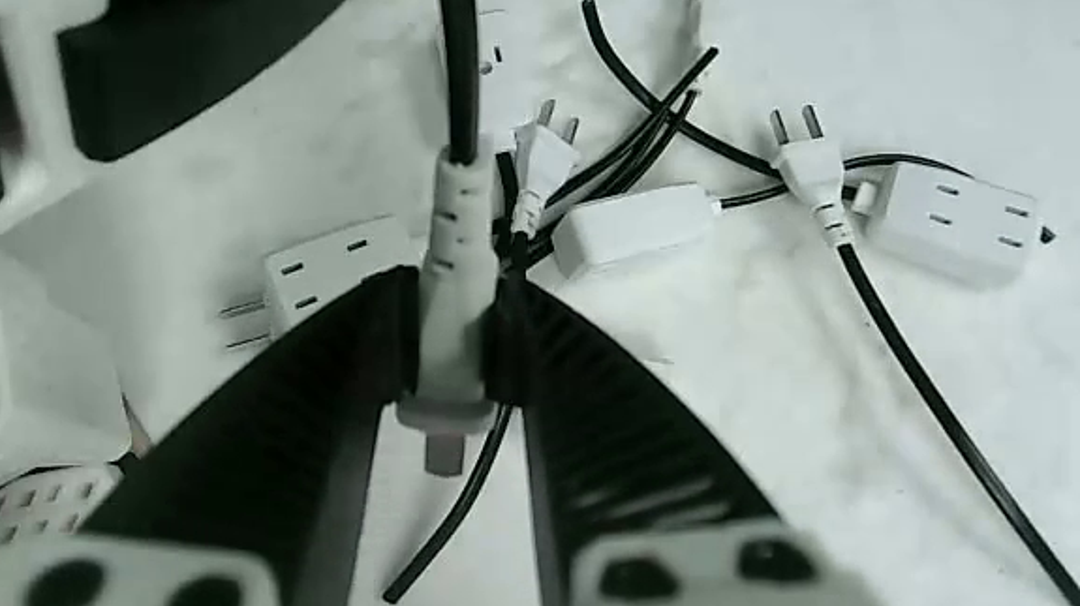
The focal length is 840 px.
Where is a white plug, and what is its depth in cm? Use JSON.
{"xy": [964, 227], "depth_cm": 27.8}
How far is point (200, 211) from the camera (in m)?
0.304
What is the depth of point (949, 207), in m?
0.282
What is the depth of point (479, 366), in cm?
12.8
